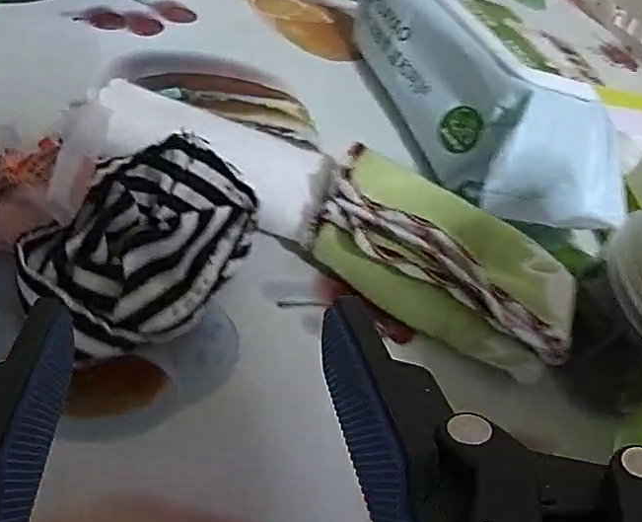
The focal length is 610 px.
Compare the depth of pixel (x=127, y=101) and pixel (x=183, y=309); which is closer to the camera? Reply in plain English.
The nearer one is pixel (x=183, y=309).
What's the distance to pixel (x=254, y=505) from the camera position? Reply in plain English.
I'd say 17.8 centimetres.
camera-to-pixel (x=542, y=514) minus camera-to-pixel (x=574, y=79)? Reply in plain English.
Just about -19.7 centimetres.
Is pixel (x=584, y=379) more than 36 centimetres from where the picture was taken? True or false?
false
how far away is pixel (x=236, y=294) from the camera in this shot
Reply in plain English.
Its depth is about 22.0 centimetres.
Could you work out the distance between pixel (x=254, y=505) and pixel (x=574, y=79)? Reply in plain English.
That's roughly 23.6 centimetres.
